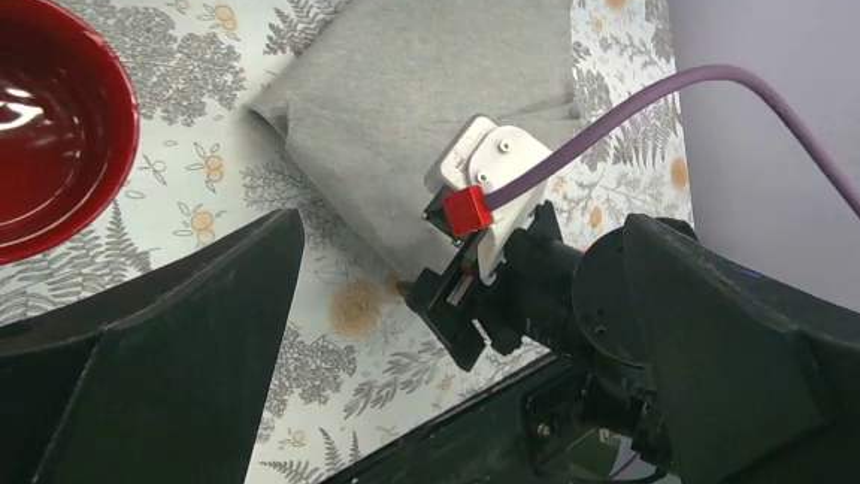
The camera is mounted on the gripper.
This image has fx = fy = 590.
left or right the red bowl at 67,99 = Left.
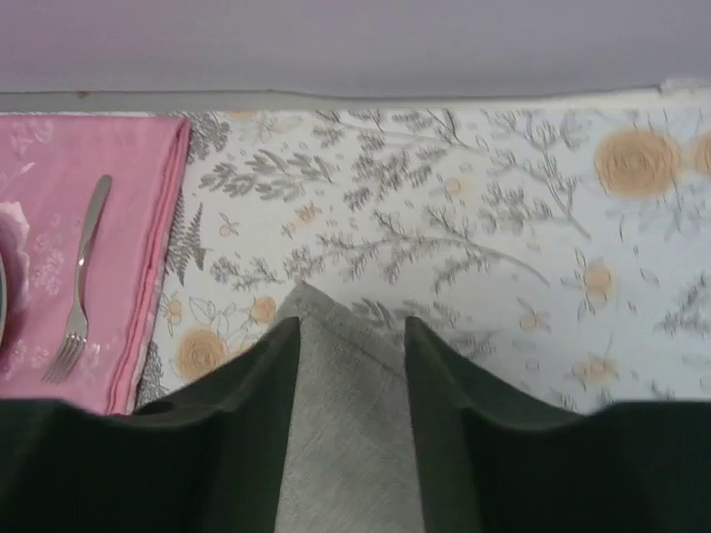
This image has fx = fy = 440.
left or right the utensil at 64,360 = Left.
